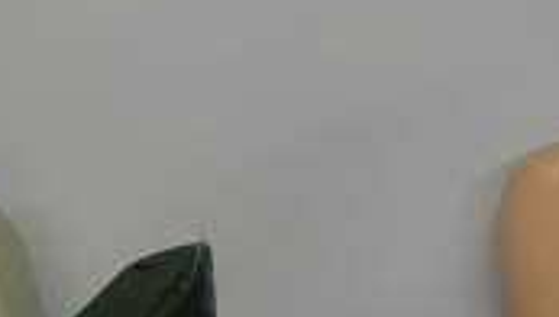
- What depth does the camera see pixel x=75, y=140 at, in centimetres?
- 25.5 centimetres from the camera.
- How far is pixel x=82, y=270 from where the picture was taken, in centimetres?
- Depth: 21.9 centimetres.
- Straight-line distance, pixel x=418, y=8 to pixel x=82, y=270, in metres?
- Close to 0.159 metres.
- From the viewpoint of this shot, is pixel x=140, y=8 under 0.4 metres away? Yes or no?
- Yes
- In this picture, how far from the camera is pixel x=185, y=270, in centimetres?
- 9.1 centimetres.
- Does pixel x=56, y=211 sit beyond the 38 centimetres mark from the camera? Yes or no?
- No
